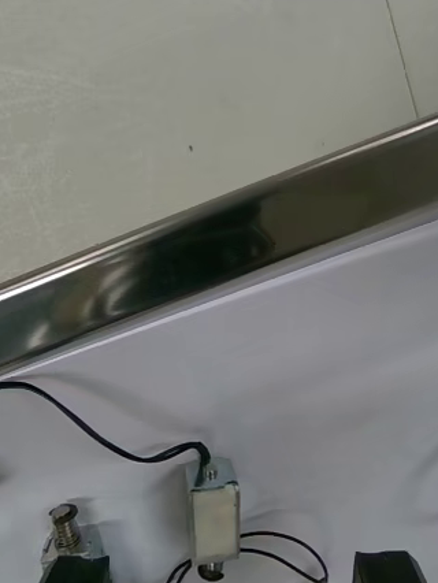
foreground pick, the surface at (248,452) vs the surface at (320,204): the surface at (320,204)
d(the surface at (248,452), the surface at (2,256)): 7 centimeters
the surface at (385,251) range from camera: 11 centimeters
depth of the surface at (169,18): 10 centimeters
the surface at (290,333) distance from lens: 11 centimeters
